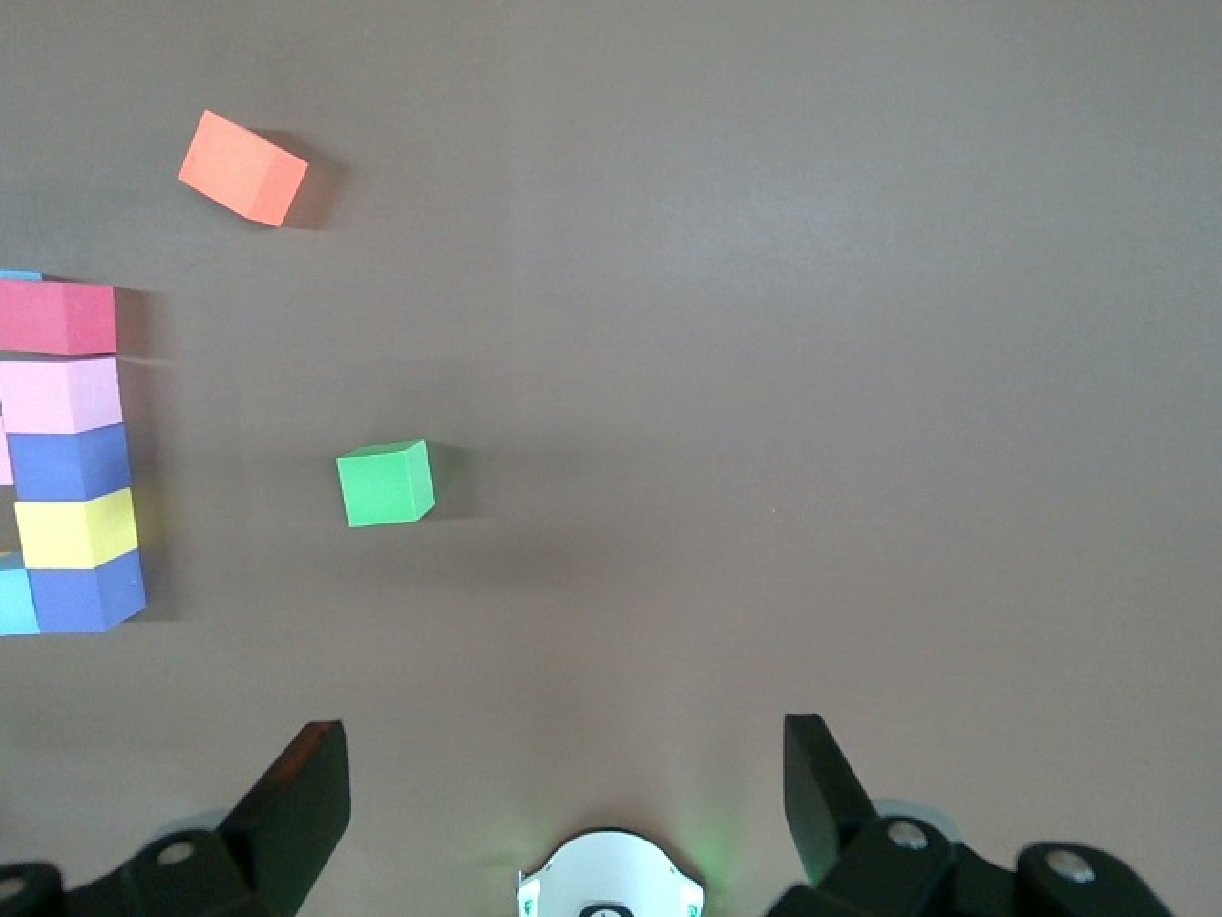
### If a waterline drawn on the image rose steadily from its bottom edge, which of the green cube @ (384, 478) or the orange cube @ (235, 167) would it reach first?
The green cube.

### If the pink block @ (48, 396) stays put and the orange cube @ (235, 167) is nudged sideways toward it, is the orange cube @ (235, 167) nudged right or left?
Left.

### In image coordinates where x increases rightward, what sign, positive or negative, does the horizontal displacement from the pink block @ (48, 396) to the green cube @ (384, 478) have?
Positive.

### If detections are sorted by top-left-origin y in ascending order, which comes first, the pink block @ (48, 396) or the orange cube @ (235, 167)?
The orange cube.

